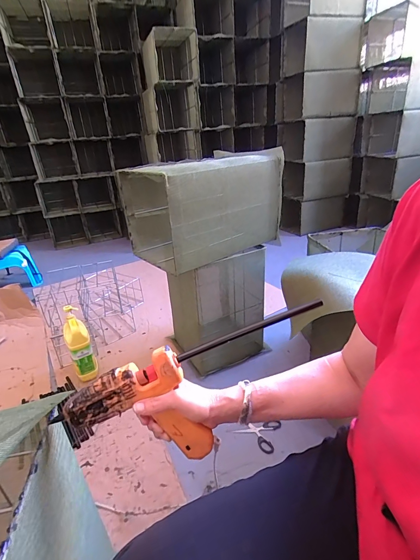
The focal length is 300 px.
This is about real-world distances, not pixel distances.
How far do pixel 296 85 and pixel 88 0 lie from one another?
154.9cm

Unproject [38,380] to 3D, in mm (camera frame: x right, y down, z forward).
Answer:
(-620, 363, 1099)

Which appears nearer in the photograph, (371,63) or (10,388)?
(10,388)

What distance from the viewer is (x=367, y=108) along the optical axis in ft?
6.858

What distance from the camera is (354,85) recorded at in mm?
2046

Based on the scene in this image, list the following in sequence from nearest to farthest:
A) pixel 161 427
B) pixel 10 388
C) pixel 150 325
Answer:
pixel 161 427
pixel 10 388
pixel 150 325

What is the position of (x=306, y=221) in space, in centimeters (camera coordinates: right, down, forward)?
(73.5, -44.5, 231.8)

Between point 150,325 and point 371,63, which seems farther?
point 371,63

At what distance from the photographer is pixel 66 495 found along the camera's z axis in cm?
43.8

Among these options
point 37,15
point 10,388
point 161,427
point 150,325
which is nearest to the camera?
point 161,427

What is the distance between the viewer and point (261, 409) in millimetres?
418

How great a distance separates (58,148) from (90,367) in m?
1.823

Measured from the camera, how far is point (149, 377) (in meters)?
0.404

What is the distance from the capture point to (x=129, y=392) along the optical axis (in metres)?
0.392

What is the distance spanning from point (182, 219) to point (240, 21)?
6.927ft

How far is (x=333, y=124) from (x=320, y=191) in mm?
441

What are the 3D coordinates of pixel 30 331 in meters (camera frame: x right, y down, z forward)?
(-0.808, 0.234, 1.372)

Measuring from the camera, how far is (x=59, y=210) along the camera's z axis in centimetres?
240.6

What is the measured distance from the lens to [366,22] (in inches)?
76.58

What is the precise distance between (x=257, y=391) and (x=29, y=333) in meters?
1.284

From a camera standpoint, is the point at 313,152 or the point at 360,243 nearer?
the point at 360,243

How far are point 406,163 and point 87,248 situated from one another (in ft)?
7.675

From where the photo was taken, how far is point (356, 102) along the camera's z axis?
2094 millimetres
